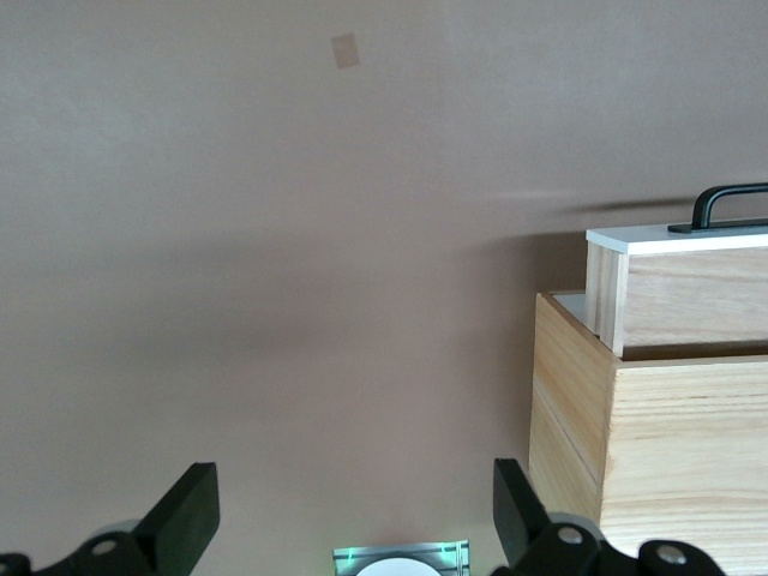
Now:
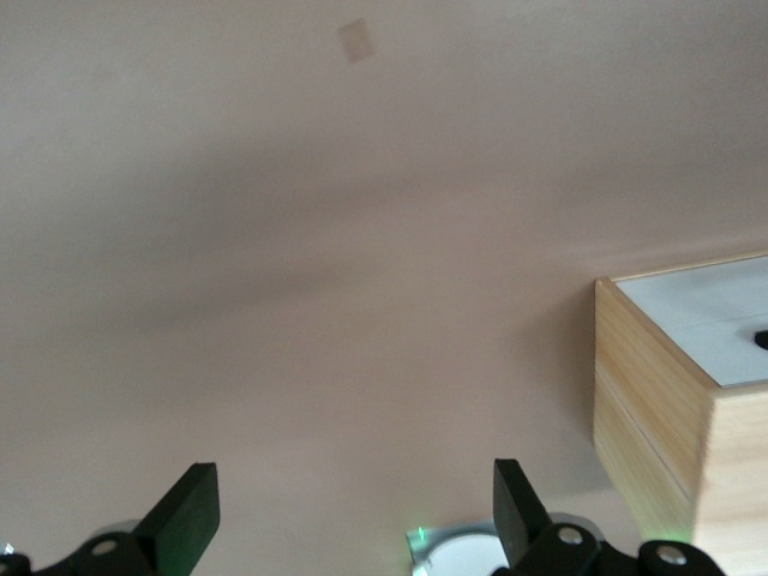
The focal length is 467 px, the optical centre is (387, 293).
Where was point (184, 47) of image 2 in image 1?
[195, 31]
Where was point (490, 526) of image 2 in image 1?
[419, 551]
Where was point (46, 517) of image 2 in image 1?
out of view
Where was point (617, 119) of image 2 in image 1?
[560, 147]
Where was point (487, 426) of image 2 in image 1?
[425, 434]
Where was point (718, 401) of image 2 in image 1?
[620, 371]
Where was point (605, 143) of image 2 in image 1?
[549, 166]
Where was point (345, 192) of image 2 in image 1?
[315, 178]
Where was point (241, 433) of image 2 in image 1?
[180, 410]
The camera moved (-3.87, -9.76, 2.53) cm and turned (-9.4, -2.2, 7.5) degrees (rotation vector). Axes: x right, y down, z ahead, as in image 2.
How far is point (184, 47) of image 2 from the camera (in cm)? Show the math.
In image 1: (195, 31)
Lens distortion: small
Corrected for the turn = (195, 31) rotated by (9.4, 2.2, -7.5) degrees = (155, -44)
Shift in y = -44 - 47 = -91 px
Pixels from centre = -44 - 293 = -337 px
Depth = (focal length × move down - pixels from centre × move ahead) / shift = (467 × (-9.76) - (-337) × 2.53) / (-91) = (-4557.92 - (-852.61)) / (-91) = -3705.31 / (-91) = 40.7 cm
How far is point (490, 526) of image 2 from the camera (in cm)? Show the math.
In image 1: (419, 551)
Lens distortion: small
Corrected for the turn = (419, 551) rotated by (9.4, 2.2, -7.5) degrees = (461, 453)
Shift in y = 453 - 526 = -73 px
Pixels from centre = 453 - 293 = 160 px
Depth = (focal length × move down - pixels from centre × move ahead) / shift = (467 × (-9.76) - 160 × 2.53) / (-73) = (-4557.92 - 404.8) / (-73) = -4962.72 / (-73) = 68.0 cm
